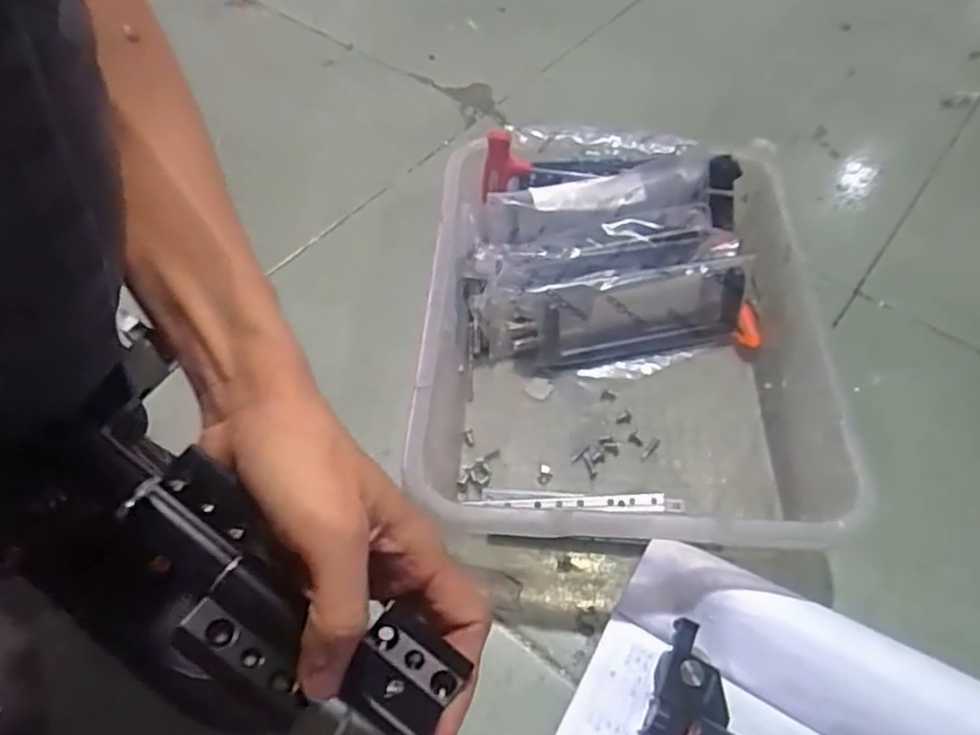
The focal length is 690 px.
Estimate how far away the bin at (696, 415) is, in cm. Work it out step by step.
Edge pixels: (402, 456), (860, 456)
Physical span: about 33.5 cm
Apparent span = 860 - 402 = 458 px
Distance from the camera = focal length * physical span / apparent span = 690 * 33.5 / 458 = 50.5 cm
